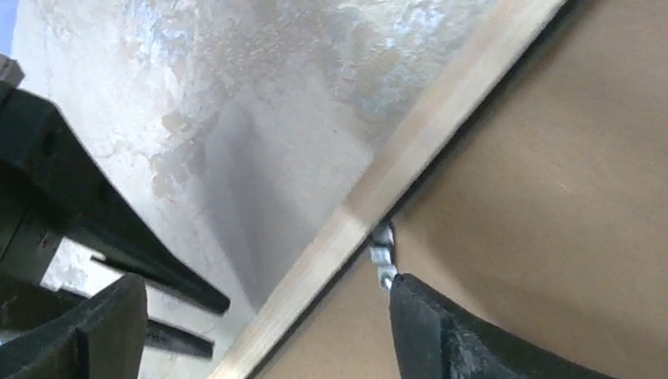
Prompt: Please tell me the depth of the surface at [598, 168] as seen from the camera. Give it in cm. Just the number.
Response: 14.3

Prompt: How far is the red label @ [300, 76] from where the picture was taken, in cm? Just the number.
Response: Not found

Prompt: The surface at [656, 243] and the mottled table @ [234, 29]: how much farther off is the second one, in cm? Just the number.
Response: 10.8

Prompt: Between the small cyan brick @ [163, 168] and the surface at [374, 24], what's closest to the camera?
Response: Not in the image

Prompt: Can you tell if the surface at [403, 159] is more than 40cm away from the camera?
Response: No

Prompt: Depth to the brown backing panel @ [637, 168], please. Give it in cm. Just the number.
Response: 13.8

